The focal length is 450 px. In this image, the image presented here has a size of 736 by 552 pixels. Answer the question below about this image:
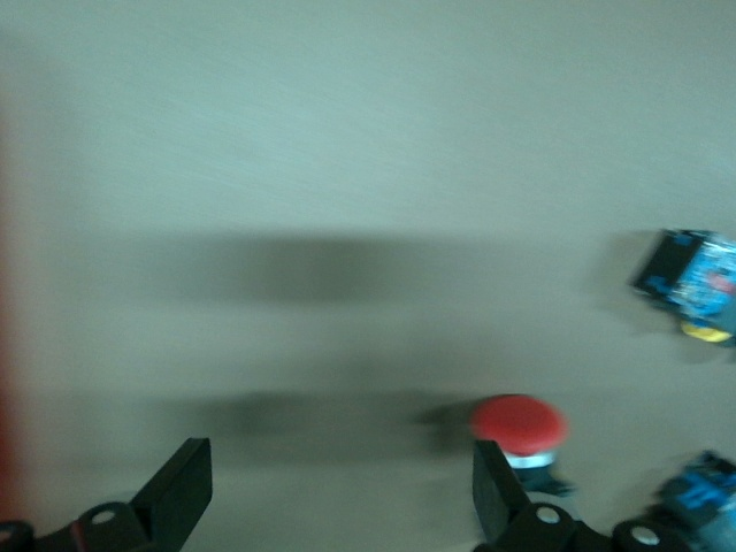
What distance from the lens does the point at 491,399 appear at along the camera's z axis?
0.723ft

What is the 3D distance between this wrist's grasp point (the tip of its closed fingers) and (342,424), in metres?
0.049

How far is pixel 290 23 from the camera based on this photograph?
0.174 metres

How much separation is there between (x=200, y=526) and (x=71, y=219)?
0.154 meters

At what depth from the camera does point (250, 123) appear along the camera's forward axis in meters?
0.180

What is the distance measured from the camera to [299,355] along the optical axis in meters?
0.204

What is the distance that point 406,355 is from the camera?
0.210 metres

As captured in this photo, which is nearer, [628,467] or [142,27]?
[142,27]

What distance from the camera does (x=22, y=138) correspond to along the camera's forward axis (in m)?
0.171

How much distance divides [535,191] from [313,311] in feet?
0.374

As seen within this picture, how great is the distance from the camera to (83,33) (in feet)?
0.545

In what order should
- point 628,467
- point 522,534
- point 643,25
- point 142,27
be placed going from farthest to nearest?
point 628,467 → point 643,25 → point 142,27 → point 522,534

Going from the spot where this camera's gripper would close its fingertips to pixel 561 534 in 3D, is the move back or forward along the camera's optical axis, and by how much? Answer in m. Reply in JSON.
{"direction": "back", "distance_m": 0.067}

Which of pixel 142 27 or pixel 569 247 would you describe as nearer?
pixel 142 27

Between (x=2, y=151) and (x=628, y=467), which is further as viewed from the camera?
(x=628, y=467)

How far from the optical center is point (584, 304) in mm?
217

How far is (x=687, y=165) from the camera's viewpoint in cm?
20.9

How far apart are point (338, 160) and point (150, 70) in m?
0.080

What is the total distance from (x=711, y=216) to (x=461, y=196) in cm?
12.8

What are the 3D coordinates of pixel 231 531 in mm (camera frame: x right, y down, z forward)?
(-69, 124, 219)

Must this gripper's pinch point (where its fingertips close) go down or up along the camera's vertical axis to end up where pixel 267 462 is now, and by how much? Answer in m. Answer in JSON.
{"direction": "down", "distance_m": 0.025}

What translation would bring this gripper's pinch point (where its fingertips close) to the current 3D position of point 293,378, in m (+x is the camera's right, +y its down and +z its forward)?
(-0.026, -0.017, 0.042)

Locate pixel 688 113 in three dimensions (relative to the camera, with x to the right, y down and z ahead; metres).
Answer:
(0.146, -0.077, 0.204)

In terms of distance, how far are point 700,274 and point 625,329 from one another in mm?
42

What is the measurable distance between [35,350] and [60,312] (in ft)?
0.065

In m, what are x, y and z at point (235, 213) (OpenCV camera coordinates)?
(-0.057, -0.028, 0.187)

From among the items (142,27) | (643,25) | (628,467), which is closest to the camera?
(142,27)
